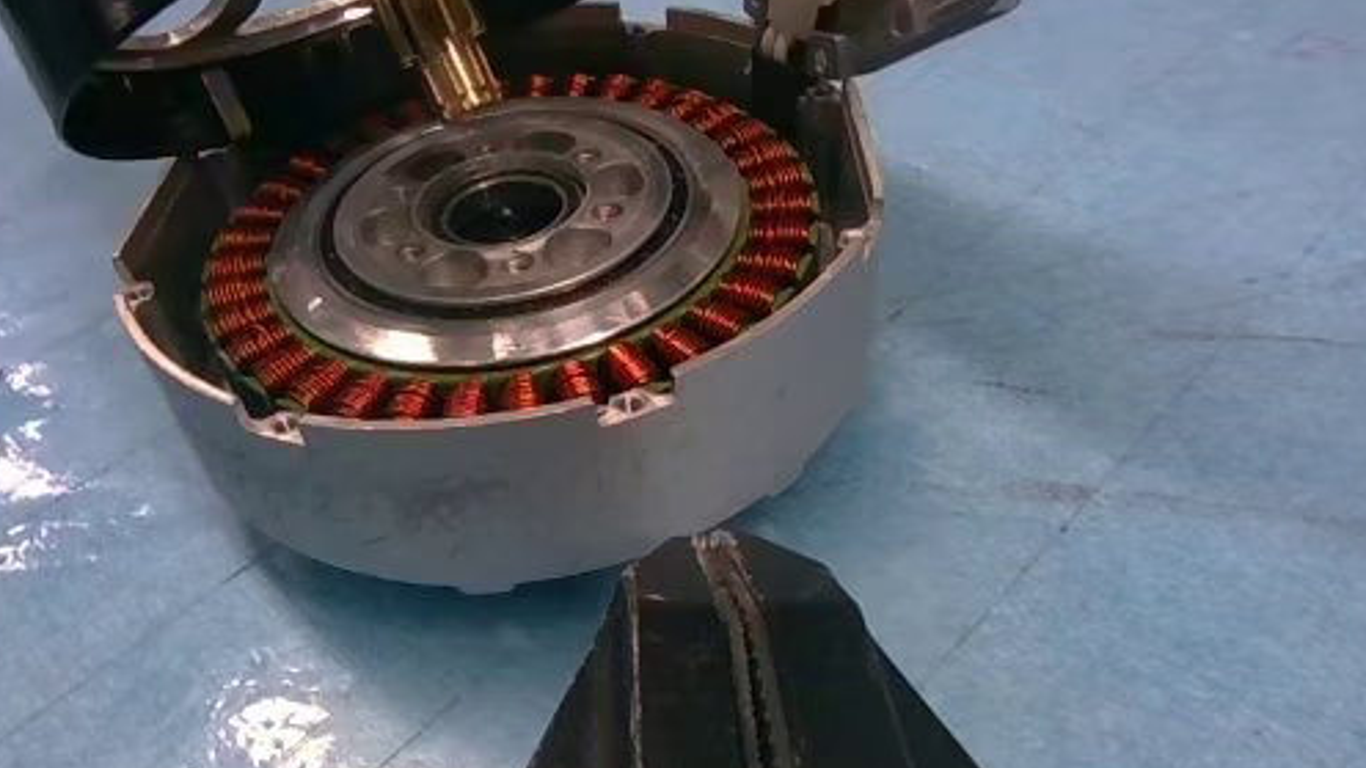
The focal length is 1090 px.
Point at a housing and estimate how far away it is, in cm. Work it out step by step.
Location: (519, 326)
Opposite edges: (192, 439), (877, 181)
Span in pixels = sqrt((877 - 192)^2 + (439 - 181)^2) = 732 px
True span ≈ 8.5 cm
Distance = focal length * true span / span in pixels = 1090 * 8.5 / 732 = 12.7 cm
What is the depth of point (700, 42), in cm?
16.5
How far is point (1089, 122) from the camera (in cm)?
19.1
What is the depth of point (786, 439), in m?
0.122
